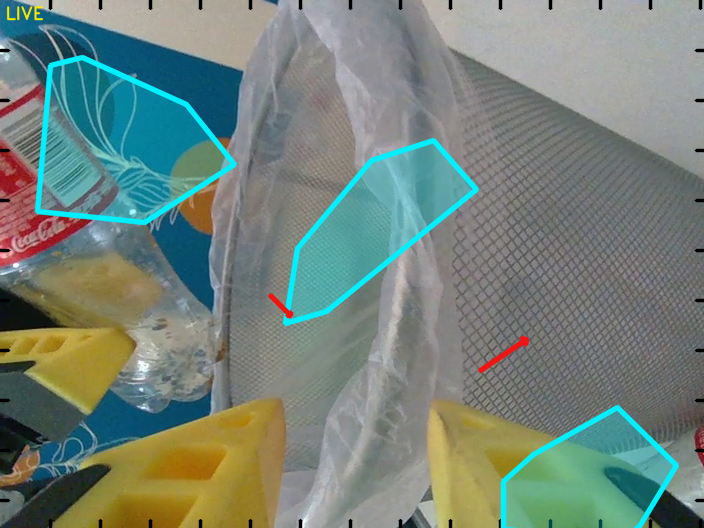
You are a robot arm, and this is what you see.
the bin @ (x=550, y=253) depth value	7 inches
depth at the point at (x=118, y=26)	23 inches
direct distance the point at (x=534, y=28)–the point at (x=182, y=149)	20 inches
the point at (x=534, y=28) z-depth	18 inches
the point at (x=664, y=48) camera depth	13 inches
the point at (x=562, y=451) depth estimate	3 inches
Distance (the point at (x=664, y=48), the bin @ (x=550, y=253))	11 inches
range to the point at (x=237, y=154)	12 inches
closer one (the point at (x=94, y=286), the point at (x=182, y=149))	The point at (x=94, y=286)
